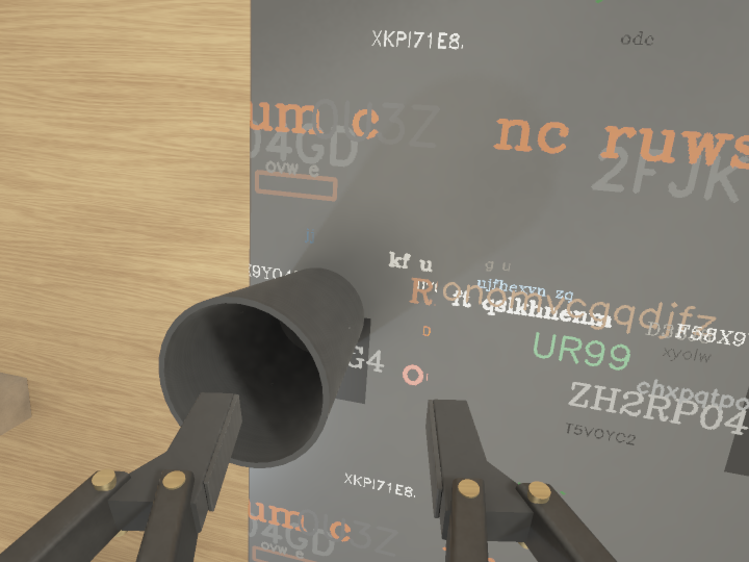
For the fingers to point straight at point (598, 43), how much horizontal and vertical travel is needed?
[A] 0.123 m right, then 0.071 m down
[B] 0.123 m right, then 0.071 m up
[C] 0.123 m left, then 0.071 m down
[D] 0.123 m left, then 0.071 m up
[B]
How deep is the cup relative to the fingertips, in the gripper's pointing direction?
[A] 0.745 m
[B] 0.263 m
[C] 0.443 m
[D] 0.156 m
[D]
Should the jaws be shifted right to match up with point (672, 105)?
[A] Yes
[B] No
[A]
If the end effector should aim straight at point (398, 90), what in-plane move is needed?
[A] 0.022 m left, then 0.045 m down
[B] 0.022 m right, then 0.045 m up
[C] 0.022 m left, then 0.045 m up
[D] 0.022 m right, then 0.045 m down
[B]
If I want the jaws centered on point (672, 105) vertically in the wrist view, how far up or down do I go?
[A] 0.043 m up
[B] 0.043 m down
[A]
How far back from the lens is point (398, 90)?
[A] 0.674 m
[B] 0.307 m
[C] 1.480 m
[D] 3.248 m
[B]
I'm aiming for the cup: left or right from here?
[A] left
[B] right
[A]
